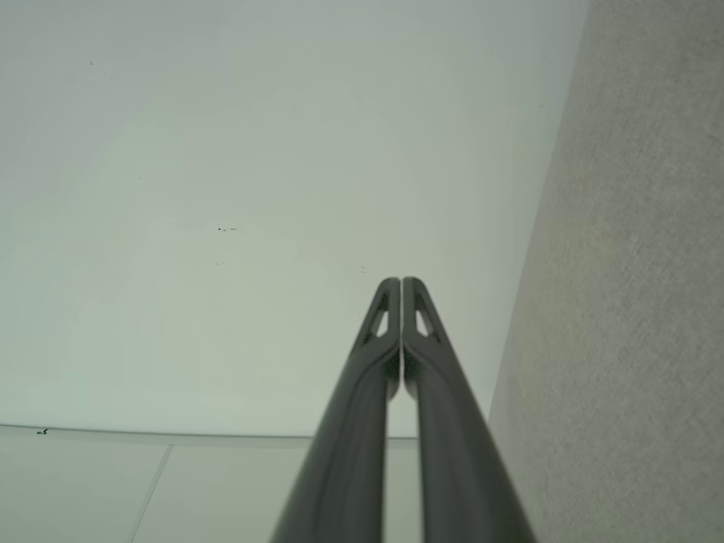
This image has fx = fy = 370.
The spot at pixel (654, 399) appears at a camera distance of 18 cm.
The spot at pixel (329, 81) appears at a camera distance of 53 cm.
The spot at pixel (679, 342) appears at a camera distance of 17 cm.
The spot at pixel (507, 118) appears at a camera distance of 53 cm.
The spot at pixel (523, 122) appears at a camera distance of 53 cm.
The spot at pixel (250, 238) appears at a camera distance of 69 cm.
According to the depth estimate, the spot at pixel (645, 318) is 19 cm from the camera.
